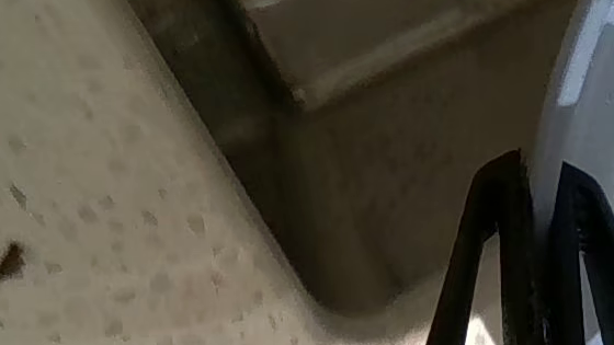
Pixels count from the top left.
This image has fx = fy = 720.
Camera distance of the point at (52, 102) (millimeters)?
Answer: Estimated at 142 mm.
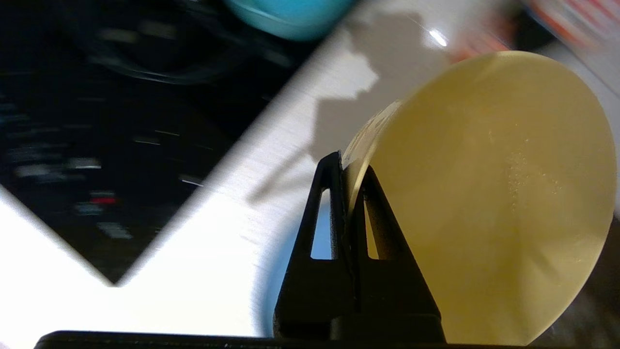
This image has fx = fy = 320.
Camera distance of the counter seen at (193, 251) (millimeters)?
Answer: Estimated at 306 mm.
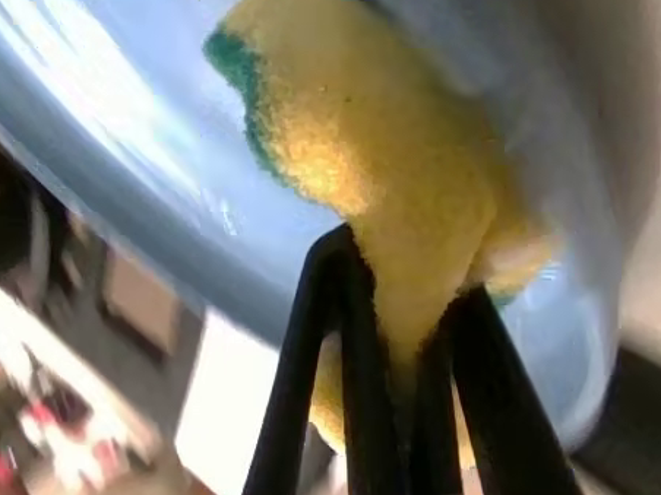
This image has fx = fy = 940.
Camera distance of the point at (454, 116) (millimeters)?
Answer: Estimated at 114 mm.
